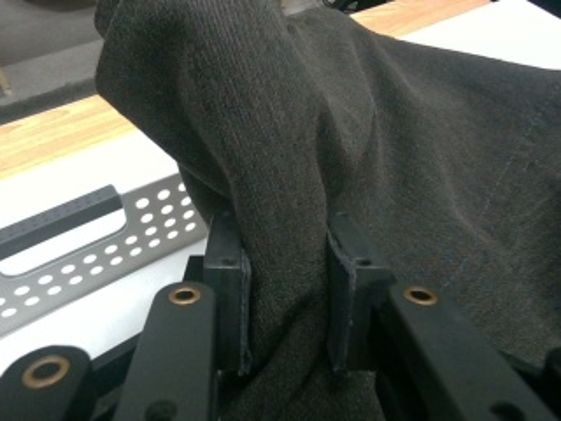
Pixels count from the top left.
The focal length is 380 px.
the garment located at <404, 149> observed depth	18.4 centimeters.
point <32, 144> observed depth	36.5 centimeters.
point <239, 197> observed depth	8.5 centimeters.
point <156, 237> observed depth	27.2 centimeters.
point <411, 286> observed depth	7.6 centimeters.
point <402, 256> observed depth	16.0 centimeters.
